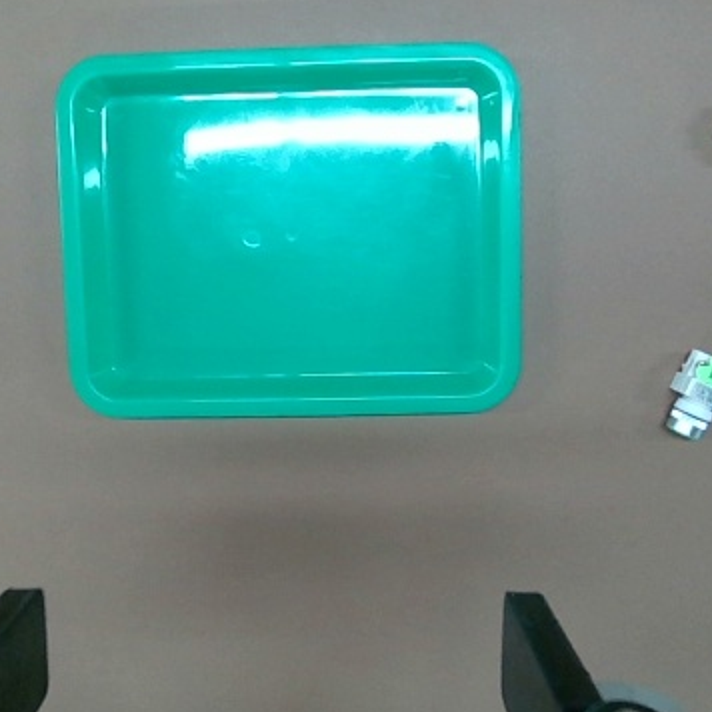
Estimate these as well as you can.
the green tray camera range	55.0 centimeters
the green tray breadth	32.9 centimeters
